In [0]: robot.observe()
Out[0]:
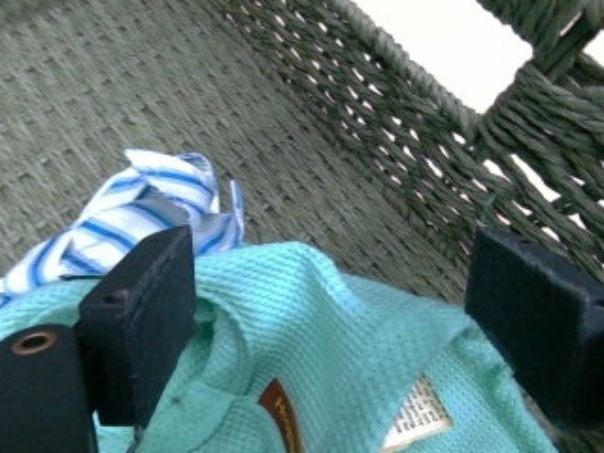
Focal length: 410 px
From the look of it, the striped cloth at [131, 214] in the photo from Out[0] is 0.14 m from the camera.
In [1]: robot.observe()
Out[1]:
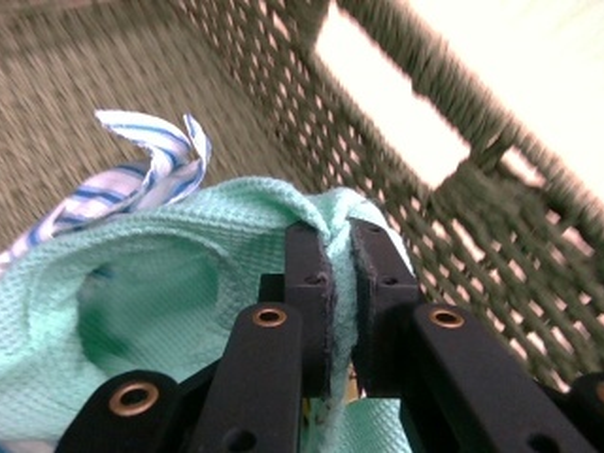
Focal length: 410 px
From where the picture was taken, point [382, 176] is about 0.18 m away.
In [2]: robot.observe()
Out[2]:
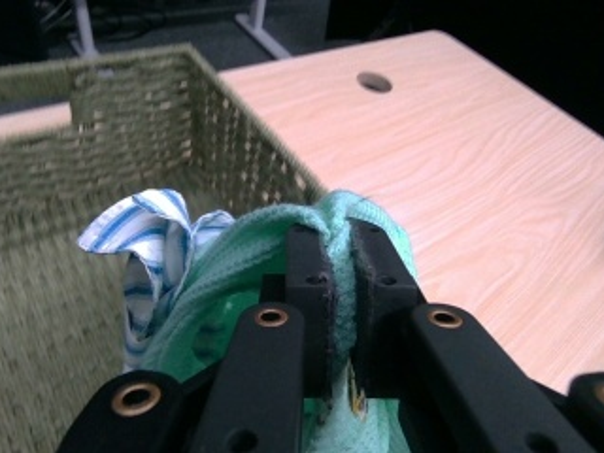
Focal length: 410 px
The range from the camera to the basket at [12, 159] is 0.28 m.
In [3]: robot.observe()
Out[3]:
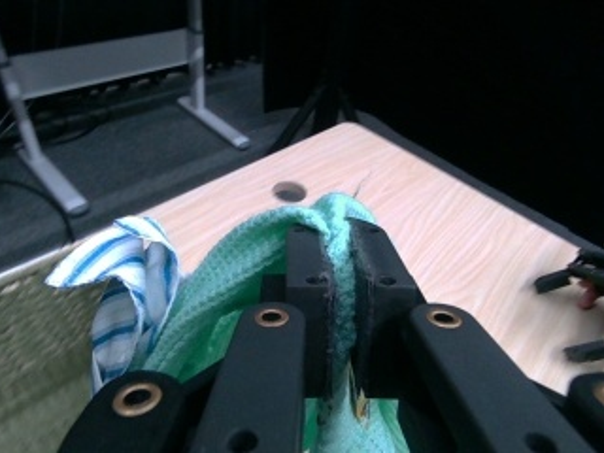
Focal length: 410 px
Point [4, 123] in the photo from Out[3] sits 1.62 m from the camera.
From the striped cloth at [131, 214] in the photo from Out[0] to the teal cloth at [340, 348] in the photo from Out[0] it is 0.08 m.
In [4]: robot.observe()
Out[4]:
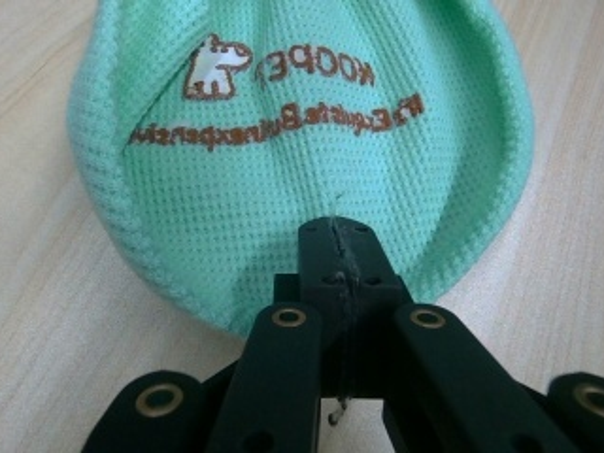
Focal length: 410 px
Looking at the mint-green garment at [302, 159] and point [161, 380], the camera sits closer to point [161, 380].
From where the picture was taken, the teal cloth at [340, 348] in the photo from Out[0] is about 0.12 m away.
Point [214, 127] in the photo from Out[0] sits 0.19 m from the camera.
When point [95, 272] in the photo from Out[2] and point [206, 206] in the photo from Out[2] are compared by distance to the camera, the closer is point [95, 272] in the photo from Out[2].
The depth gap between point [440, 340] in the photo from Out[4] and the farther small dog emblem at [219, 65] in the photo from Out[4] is 0.04 m.
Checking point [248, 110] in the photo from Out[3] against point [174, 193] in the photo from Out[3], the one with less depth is point [174, 193] in the photo from Out[3].
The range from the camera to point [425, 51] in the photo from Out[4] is 0.12 m.
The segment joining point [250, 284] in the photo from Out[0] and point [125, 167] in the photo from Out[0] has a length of 0.09 m.
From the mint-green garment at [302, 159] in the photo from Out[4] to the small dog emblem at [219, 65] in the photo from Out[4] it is 0.04 m.
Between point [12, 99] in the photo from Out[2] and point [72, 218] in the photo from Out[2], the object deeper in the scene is point [72, 218] in the photo from Out[2].
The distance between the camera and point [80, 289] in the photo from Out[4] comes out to 0.11 m.
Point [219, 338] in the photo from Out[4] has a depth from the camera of 0.09 m.
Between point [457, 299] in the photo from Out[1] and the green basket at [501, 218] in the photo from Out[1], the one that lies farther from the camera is point [457, 299] in the photo from Out[1].
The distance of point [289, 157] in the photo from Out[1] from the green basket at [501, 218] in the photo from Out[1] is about 0.13 m.
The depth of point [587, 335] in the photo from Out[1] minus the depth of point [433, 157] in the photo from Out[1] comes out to -0.14 m.
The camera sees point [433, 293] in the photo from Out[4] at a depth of 0.10 m.
